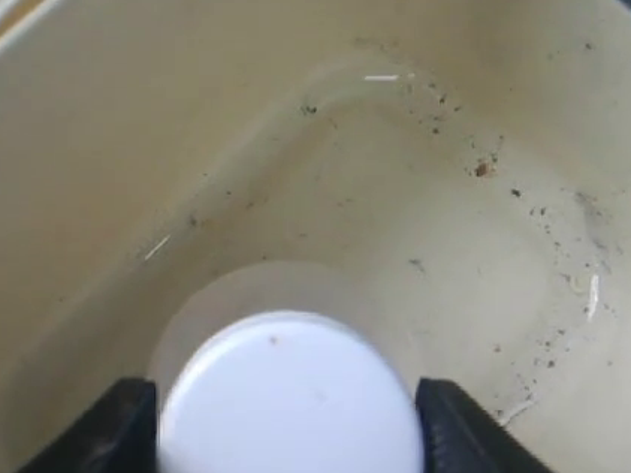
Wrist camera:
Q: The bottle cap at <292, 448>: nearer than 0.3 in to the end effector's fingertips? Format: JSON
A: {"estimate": false}
